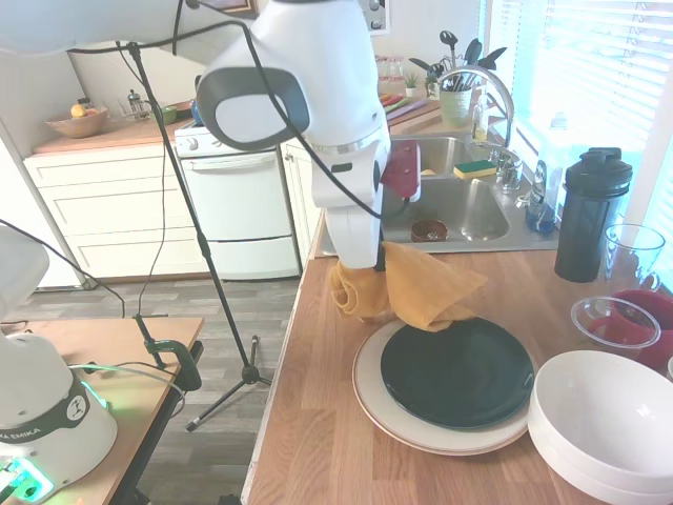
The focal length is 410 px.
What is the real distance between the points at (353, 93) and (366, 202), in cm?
10.1
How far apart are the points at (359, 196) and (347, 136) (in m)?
0.061
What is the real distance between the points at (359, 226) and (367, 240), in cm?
1.8
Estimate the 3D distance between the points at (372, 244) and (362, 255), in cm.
1.7
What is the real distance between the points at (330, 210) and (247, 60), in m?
0.157
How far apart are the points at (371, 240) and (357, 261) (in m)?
0.032
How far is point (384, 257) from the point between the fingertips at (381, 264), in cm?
3.1
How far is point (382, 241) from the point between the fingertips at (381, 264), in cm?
5.0
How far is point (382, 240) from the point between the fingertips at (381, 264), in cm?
5.1
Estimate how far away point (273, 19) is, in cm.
34.5
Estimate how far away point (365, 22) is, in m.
0.359
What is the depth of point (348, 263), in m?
0.440
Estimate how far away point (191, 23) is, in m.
0.440
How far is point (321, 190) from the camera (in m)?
0.402
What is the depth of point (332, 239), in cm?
42.3
